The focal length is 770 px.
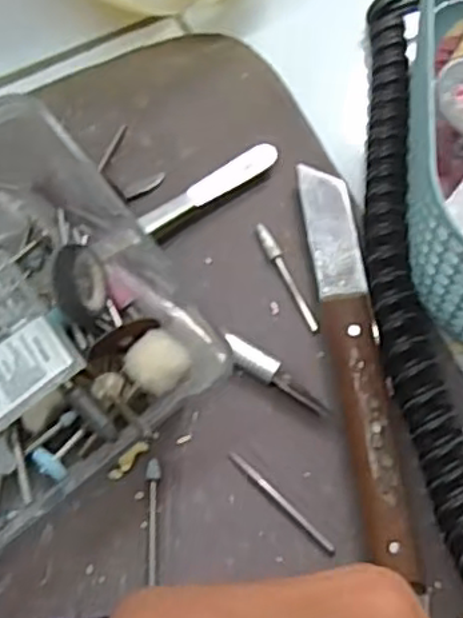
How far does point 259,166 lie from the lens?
0.906ft

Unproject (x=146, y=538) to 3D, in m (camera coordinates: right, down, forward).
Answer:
(-0.025, 0.068, 0.246)

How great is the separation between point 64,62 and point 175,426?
0.15 metres

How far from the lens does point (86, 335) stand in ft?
0.80

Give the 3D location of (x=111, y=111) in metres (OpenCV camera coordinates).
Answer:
(-0.047, -0.076, 0.297)

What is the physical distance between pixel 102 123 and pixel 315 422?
138 mm

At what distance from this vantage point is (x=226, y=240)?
0.908 feet

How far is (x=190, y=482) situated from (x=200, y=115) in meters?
0.14

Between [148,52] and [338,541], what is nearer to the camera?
[338,541]

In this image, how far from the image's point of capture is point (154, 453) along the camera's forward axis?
0.25 metres

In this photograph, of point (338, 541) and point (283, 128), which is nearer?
point (338, 541)

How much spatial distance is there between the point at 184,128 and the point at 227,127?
1.6 centimetres

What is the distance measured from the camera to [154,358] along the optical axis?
0.24m

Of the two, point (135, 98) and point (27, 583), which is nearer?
point (27, 583)

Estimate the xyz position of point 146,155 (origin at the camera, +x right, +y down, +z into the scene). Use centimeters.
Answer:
(-3.2, -5.8, 29.1)

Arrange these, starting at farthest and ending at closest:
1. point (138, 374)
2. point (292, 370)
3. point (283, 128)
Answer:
point (283, 128) → point (292, 370) → point (138, 374)

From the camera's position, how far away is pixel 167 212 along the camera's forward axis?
0.27m

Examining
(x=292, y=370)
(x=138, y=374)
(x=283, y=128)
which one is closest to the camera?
(x=138, y=374)

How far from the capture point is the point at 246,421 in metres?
0.26

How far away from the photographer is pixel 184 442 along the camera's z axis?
256mm

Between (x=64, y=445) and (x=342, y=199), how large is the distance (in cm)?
12.2

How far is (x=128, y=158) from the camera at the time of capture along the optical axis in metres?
0.29

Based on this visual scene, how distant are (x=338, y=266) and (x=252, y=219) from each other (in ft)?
0.12
